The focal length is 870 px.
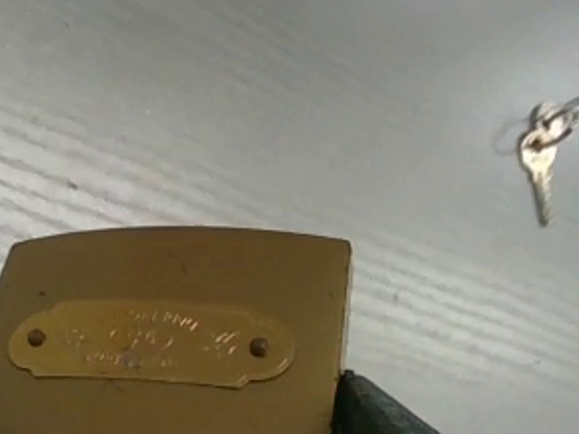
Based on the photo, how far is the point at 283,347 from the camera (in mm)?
138

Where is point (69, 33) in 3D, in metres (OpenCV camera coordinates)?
(-0.057, -0.047, 0.221)

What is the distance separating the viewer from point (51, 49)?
21.7 cm

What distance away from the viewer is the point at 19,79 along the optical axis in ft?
0.692

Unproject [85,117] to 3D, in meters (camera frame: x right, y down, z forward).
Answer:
(-0.053, -0.026, 0.222)

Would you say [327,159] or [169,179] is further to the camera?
[327,159]

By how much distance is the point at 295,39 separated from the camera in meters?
0.269

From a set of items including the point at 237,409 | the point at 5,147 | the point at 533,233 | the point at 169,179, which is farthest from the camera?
the point at 533,233

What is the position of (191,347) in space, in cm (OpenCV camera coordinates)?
(-1.6, 2.1, 13.7)

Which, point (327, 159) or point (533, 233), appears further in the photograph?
point (533, 233)

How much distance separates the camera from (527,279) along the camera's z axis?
33.0cm

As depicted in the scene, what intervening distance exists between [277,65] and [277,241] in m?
0.121

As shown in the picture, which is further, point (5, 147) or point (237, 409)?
point (5, 147)

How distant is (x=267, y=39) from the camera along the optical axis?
26.2 centimetres

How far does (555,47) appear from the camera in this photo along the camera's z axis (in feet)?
1.149

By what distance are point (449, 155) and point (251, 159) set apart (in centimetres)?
8.4

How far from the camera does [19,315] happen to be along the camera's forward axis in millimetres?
143

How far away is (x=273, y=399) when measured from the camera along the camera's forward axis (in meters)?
0.132

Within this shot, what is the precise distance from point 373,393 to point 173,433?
31mm

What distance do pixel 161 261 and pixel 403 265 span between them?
0.502ft

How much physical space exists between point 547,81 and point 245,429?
252mm

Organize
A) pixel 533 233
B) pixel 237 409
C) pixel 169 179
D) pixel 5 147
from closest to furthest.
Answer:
pixel 237 409, pixel 5 147, pixel 169 179, pixel 533 233

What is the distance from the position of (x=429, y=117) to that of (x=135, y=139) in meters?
0.114
